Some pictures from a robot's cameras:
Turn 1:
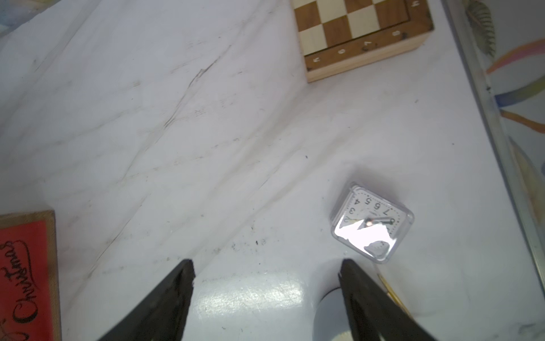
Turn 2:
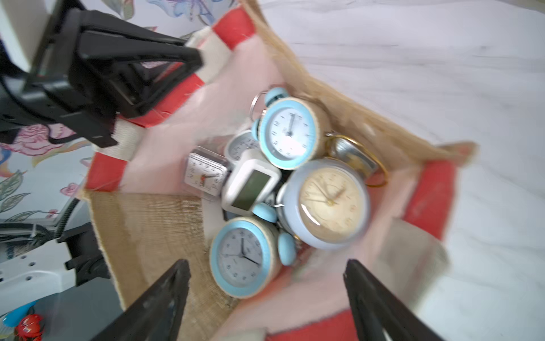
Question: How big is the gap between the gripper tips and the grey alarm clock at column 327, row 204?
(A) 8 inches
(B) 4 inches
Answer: B

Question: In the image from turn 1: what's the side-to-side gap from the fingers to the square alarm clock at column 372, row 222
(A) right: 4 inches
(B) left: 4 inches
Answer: A

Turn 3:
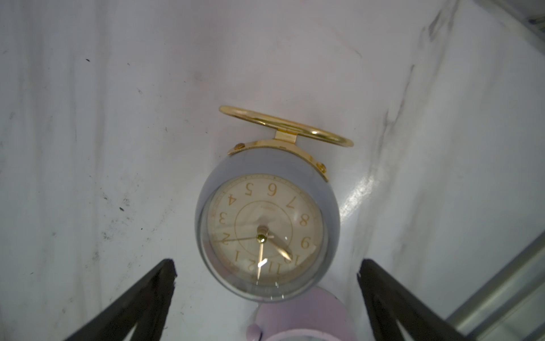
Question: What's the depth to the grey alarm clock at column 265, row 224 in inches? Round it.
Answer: 4 inches

